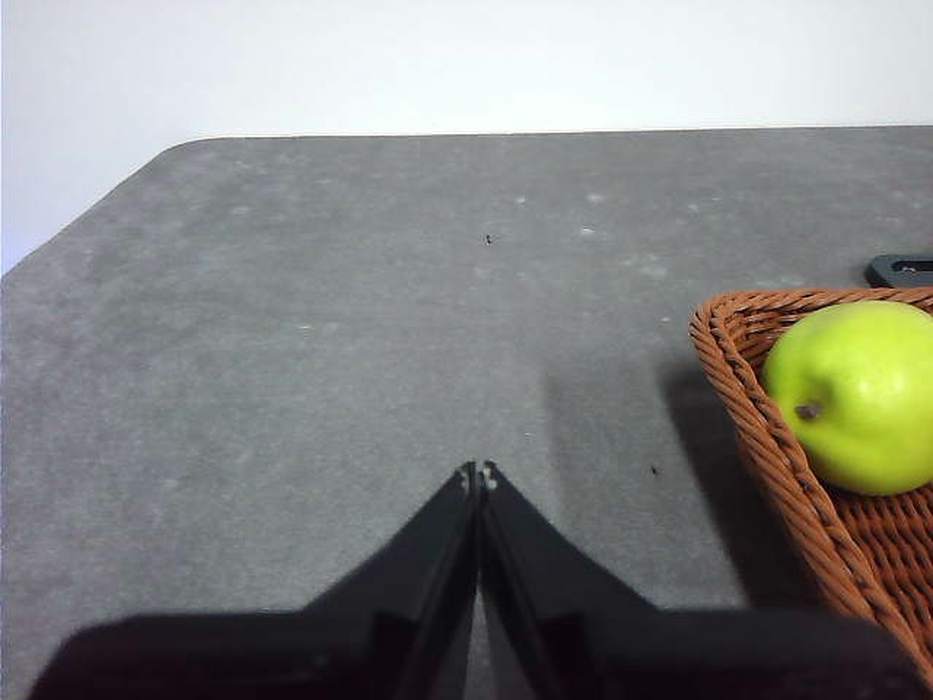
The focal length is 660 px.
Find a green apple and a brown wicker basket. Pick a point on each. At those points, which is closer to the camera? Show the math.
Green apple: at (847, 375), depth ≈ 23.1 cm
Brown wicker basket: at (860, 575), depth ≈ 17.5 cm
Compare the depths: 17.5 < 23.1
Answer: brown wicker basket
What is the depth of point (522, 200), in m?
0.571
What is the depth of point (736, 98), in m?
0.721
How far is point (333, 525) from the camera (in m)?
0.276
